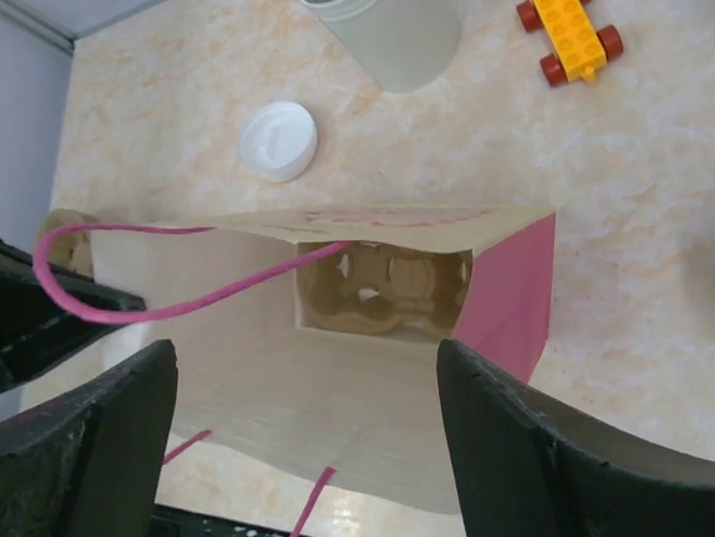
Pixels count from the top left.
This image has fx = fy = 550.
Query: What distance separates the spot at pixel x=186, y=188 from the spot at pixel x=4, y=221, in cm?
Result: Roughly 36.8 centimeters
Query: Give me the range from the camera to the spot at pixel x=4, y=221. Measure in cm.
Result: Roughly 82.8 centimeters
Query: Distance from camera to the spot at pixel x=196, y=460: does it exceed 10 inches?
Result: Yes
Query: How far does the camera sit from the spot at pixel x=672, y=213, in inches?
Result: Roughly 17.2 inches
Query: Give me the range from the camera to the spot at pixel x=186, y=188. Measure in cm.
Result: Roughly 69.5 centimeters
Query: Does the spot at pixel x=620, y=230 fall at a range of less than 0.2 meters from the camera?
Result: No
